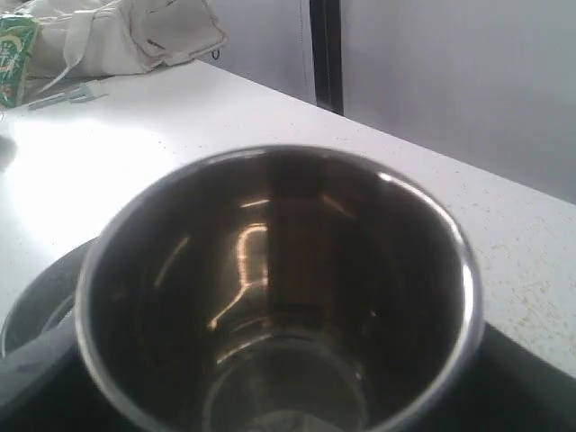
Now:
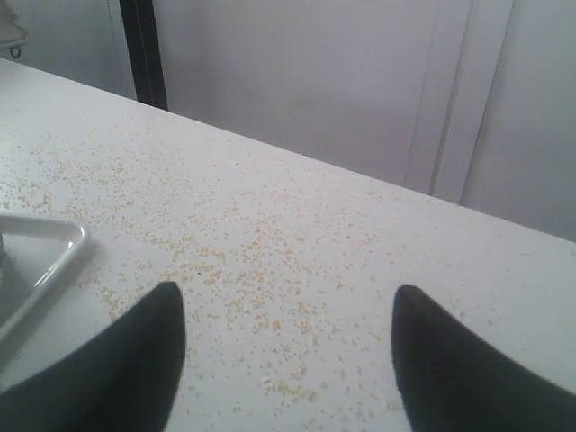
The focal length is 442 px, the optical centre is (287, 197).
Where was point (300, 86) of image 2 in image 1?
[511, 90]
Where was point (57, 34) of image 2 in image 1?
[249, 37]
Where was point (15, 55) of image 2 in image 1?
[215, 56]
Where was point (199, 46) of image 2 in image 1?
[390, 45]
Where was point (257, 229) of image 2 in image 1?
[525, 300]
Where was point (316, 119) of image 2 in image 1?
[528, 127]
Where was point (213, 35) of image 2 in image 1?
[408, 33]
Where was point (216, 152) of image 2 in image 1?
[447, 188]
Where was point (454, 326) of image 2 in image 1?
on the gripper
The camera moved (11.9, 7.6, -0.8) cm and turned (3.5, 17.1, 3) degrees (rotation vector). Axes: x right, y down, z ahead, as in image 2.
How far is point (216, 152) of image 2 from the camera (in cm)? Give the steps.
Match in image 1: (447, 188)
Lens distortion: small
Corrected for the turn = (447, 188) rotated by (-3.5, -17.1, -3) degrees = (309, 210)
Shift in x = 309 - 216 = 93 px
Pixels from centre = 309 - 287 = 22 px
Depth = (focal length · move right - pixels from centre · move ahead) / shift = (442 · 11.9 - 22 · (-0.8)) / 93 = (5259.8 - (-17.6)) / 93 = 5277.4 / 93 = 56.7 cm
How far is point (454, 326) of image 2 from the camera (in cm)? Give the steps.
Match in image 1: it moves with the camera, so can't triangulate
Depth by eye ≈ 8.7 cm
